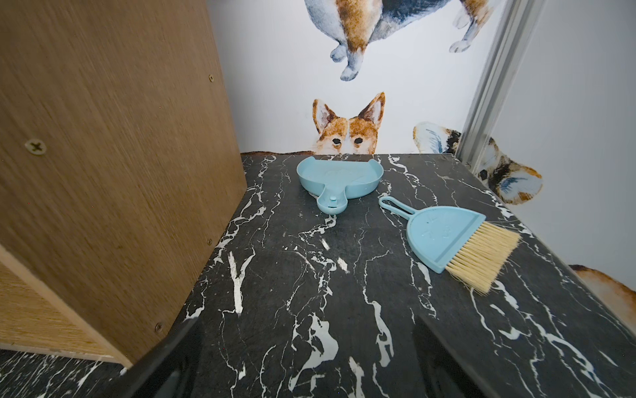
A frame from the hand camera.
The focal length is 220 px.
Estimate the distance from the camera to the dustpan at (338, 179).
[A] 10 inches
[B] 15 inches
[B]
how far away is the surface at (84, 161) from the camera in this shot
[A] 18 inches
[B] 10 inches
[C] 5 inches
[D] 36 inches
[C]
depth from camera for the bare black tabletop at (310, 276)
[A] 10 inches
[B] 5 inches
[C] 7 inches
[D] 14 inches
[A]
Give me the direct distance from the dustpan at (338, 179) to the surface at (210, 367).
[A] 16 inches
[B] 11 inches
[B]
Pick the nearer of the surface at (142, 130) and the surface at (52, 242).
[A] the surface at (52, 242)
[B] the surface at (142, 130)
[A]
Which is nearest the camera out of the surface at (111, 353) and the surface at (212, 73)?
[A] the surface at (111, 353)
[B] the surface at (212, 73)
[A]
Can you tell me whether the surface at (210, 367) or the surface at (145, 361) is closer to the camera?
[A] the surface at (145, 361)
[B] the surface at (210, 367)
[A]
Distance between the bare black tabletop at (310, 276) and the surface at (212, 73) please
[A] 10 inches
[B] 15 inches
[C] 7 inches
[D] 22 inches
[A]
